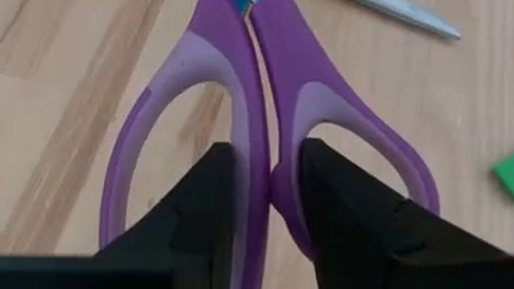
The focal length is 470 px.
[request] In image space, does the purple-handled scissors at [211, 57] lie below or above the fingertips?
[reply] Above.
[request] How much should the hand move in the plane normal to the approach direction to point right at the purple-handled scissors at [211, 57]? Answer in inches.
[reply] Left by 0.5 inches and up by 0.8 inches.
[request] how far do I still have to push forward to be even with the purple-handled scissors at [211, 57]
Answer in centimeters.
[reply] 1.1 centimeters.
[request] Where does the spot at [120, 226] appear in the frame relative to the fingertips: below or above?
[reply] Below.
